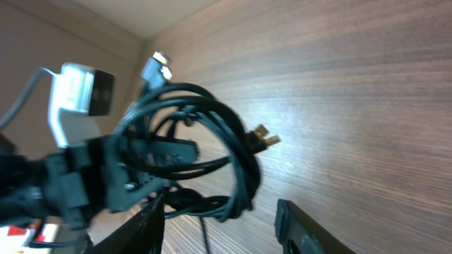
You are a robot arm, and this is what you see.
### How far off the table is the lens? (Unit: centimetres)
29.2

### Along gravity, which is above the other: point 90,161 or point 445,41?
point 90,161

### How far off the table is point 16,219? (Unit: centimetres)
27.0

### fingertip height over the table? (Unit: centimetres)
22.1

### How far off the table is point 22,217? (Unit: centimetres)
26.7

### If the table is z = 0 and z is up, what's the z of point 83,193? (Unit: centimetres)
24.2

